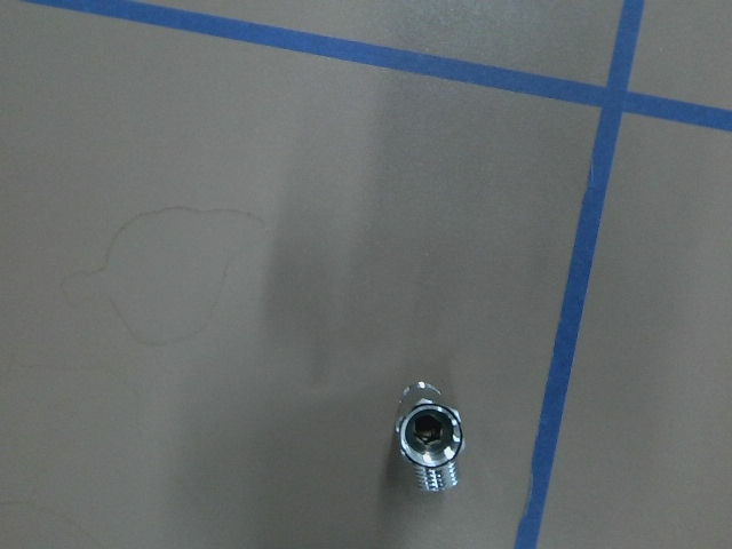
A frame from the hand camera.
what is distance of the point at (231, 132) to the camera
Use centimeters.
25
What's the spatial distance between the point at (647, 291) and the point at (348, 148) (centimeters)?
16
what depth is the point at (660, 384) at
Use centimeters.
25
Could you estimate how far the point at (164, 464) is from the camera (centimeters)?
25
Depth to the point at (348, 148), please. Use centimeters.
25
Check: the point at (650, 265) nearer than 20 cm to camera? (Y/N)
N
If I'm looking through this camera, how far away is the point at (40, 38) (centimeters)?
26
